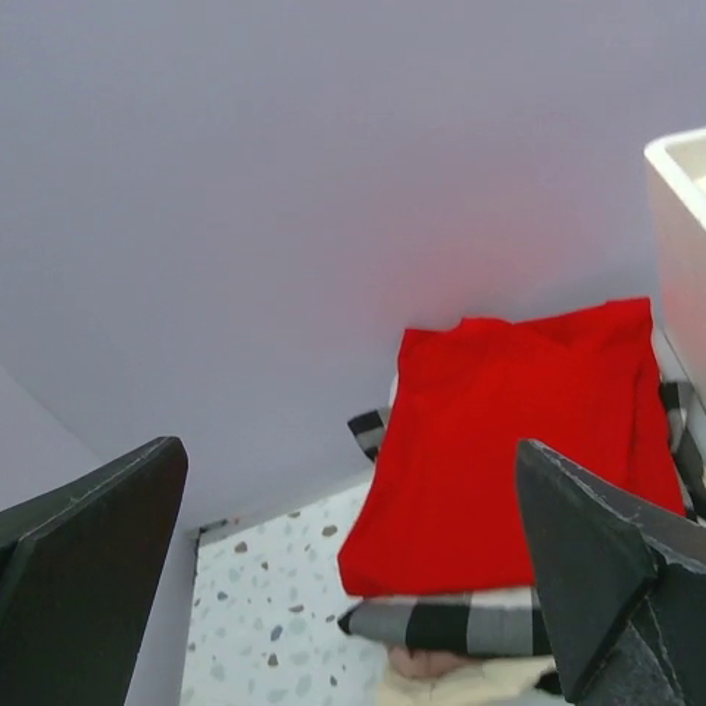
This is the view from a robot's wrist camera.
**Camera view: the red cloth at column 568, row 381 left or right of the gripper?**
Right.

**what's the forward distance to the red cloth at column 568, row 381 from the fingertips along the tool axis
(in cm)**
Roughly 24.6 cm.

